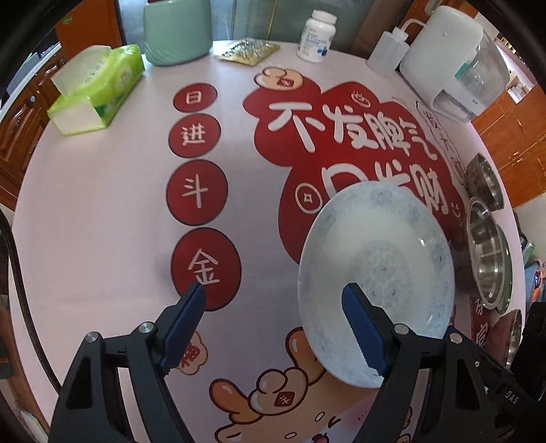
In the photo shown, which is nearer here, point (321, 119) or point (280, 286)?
point (280, 286)

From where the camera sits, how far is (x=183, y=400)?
117 mm

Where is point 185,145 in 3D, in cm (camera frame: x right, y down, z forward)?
(-8.5, -8.5, 18.3)

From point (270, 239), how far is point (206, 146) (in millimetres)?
110

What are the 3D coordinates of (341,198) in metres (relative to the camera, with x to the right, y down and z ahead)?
(0.056, -0.026, 0.160)

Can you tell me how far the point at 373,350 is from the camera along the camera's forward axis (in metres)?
0.069

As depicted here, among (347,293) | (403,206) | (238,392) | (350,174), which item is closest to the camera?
(347,293)

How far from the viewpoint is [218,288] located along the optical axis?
152mm

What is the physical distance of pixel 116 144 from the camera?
0.563 feet

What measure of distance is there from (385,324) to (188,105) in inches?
10.56

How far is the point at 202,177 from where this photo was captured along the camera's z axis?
0.176 metres

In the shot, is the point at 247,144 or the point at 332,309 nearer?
the point at 332,309

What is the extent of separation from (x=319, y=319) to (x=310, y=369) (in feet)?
0.148

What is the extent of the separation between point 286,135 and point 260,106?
0.177ft

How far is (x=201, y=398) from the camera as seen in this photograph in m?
0.121

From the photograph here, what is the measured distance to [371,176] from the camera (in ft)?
0.688

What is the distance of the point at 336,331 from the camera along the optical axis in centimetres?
15.5

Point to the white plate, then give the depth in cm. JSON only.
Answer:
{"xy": [375, 272], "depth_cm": 17.0}

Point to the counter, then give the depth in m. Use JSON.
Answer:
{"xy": [102, 204], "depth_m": 0.152}
